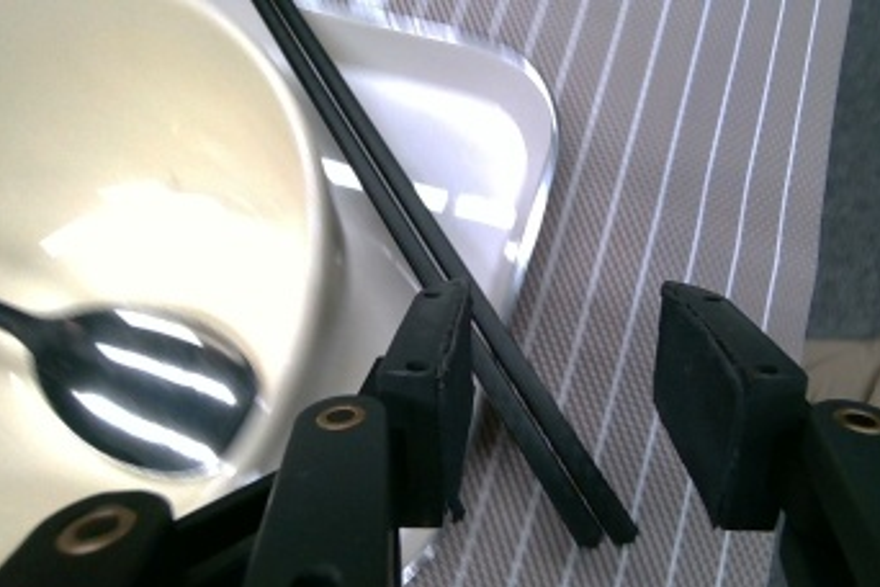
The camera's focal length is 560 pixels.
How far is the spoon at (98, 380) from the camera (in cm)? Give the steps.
Physical size ≈ 3.0 cm
Opposite edges: (73, 432), (134, 309)
Size in the image = √((134 - 73)² + (432 - 309)²) = 137 px
Depth = focal length · physical size / size in the image = 560 · 3.0 / 137 = 12.3 cm
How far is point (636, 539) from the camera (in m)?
0.144
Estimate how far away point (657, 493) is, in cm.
14.7
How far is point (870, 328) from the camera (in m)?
0.778
